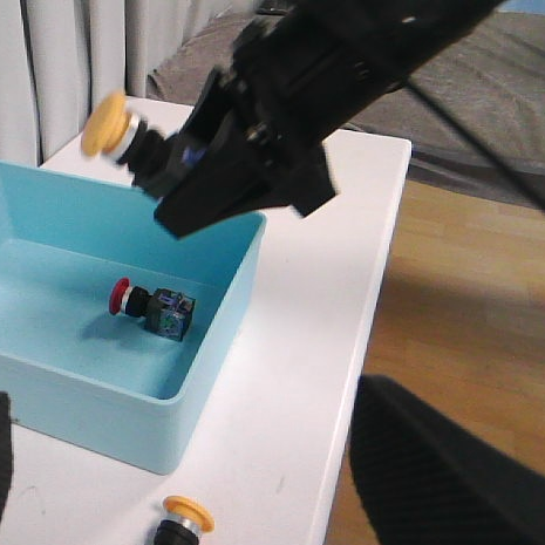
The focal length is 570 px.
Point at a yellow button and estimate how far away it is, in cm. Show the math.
Position in the image: (106, 128)
Edges: (87, 155), (125, 99)
Apparent span = √((125 − 87)² + (155 − 99)²) = 68 px
True span ≈ 3.7 cm
Depth = focal length × true span ÷ apparent span = 570 × 3.7 ÷ 68 = 31.0 cm
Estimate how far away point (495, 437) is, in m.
1.202
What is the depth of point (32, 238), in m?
0.627
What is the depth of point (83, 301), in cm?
56.0
